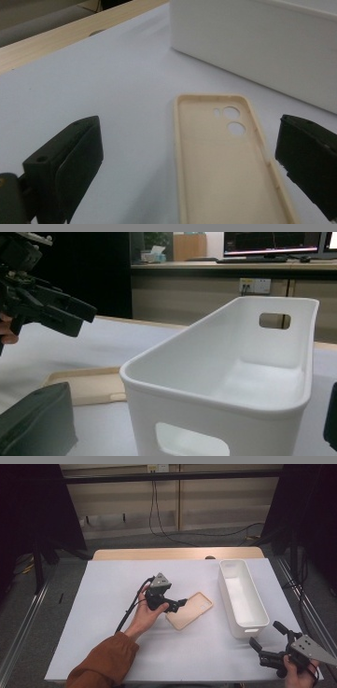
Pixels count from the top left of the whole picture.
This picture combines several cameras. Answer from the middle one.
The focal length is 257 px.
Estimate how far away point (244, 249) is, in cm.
173.0
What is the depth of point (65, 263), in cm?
153.3
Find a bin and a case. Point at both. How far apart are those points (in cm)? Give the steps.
Bin: at (221, 409), depth ~ 11.4 cm
Case: at (86, 387), depth ~ 33.0 cm
Offset in the image plane ~ 13.4 cm
Depth offset = 33.0 - 11.4 = 21.6 cm
Total distance = sqrt(offset in the image plane**2 + depth offset**2) = sqrt(13.4**2 + 21.6**2) = 25.4 cm
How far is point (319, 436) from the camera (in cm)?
23.8
